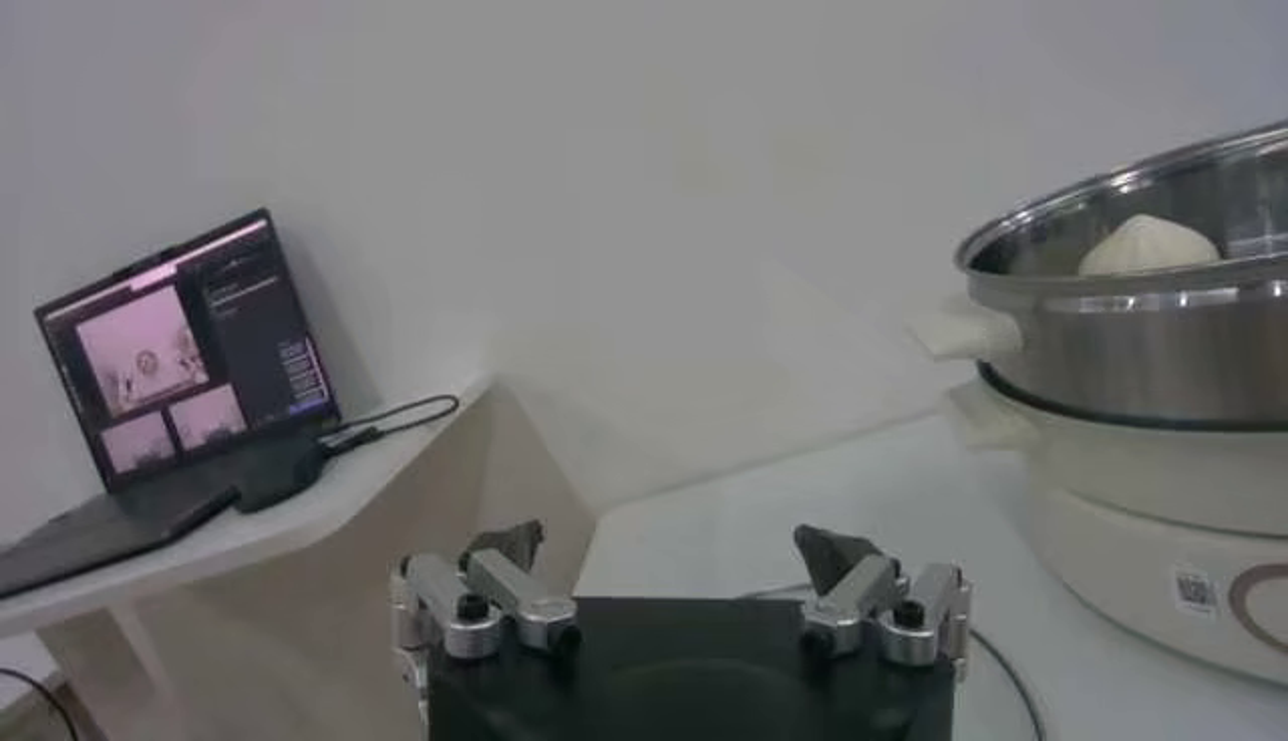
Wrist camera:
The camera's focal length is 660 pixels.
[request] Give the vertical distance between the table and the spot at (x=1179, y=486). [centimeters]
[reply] 11.4 cm
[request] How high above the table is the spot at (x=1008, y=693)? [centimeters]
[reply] 0.0 cm
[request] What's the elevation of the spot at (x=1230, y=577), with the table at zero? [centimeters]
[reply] 6.8 cm
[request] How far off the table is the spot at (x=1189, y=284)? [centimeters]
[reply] 21.3 cm
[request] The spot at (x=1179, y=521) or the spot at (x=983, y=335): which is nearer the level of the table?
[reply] The spot at (x=1179, y=521)
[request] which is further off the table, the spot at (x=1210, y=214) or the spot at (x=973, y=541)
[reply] The spot at (x=1210, y=214)
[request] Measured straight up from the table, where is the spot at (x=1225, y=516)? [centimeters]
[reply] 10.0 cm
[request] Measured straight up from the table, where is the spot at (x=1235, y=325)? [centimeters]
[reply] 19.5 cm
